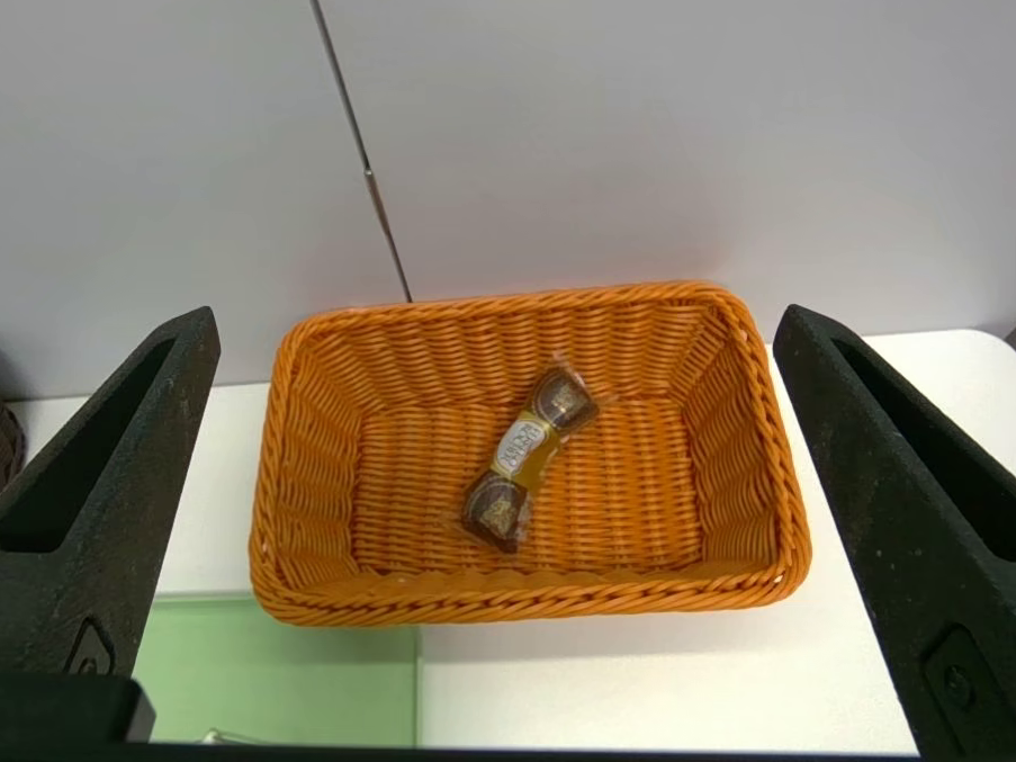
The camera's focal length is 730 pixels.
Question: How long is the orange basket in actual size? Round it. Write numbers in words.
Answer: twenty-nine centimetres

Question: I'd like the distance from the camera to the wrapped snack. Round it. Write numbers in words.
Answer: forty-five centimetres

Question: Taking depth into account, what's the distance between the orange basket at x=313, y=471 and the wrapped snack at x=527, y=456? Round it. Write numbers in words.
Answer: thirteen centimetres

